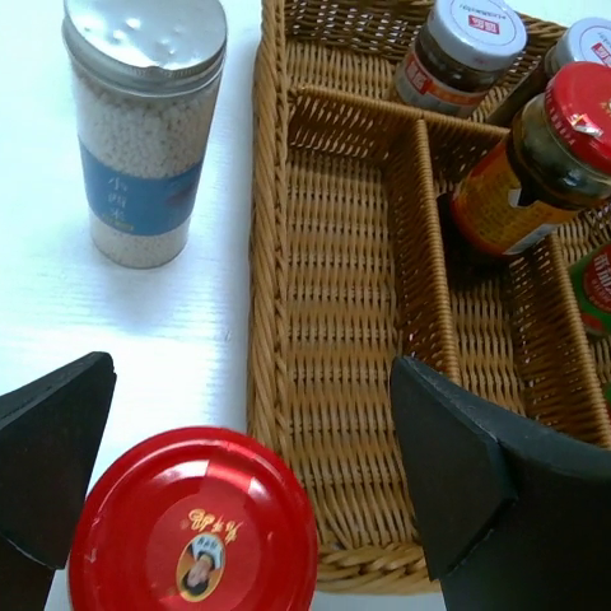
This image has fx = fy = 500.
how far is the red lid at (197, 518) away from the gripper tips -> 4.4 centimetres
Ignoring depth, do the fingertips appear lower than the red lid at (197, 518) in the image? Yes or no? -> no
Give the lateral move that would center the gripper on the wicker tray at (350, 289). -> right by 5.8 centimetres
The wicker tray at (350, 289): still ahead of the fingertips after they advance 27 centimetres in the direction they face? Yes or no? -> no
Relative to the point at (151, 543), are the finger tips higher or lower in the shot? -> higher
